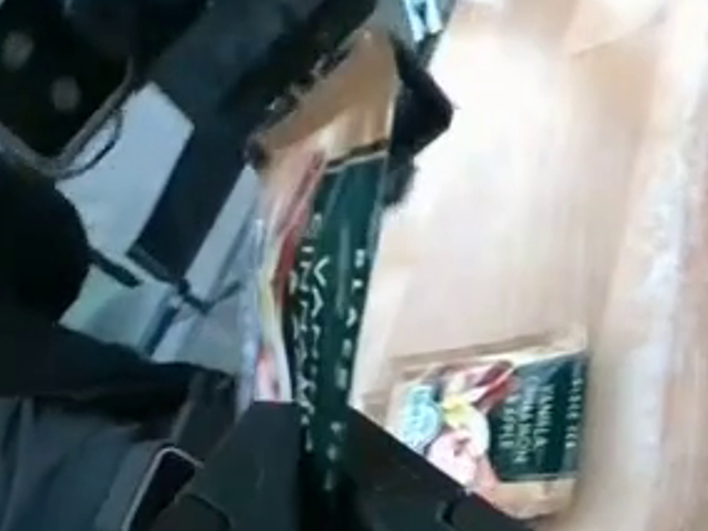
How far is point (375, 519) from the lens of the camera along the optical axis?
0.07 metres

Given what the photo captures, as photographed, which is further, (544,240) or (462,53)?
(462,53)

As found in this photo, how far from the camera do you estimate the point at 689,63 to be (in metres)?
0.34

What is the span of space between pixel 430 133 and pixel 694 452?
0.12 metres

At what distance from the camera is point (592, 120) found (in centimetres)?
36.1

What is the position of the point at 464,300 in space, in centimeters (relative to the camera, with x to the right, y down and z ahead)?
(4.4, 1.4, 34.6)

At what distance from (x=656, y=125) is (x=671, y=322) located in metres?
0.10

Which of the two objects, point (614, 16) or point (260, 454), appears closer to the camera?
point (260, 454)

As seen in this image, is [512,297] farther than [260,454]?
Yes

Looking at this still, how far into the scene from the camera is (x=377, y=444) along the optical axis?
0.295 ft

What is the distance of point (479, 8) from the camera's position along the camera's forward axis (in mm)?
491

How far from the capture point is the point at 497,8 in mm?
477

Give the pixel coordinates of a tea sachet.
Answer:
[320, 267]

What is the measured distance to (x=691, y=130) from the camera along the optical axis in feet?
1.04

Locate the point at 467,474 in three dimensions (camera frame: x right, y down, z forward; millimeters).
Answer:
(36, 68, 272)

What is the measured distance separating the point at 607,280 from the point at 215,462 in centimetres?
24.0

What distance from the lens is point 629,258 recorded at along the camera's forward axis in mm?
300

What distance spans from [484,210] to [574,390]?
12.0 centimetres
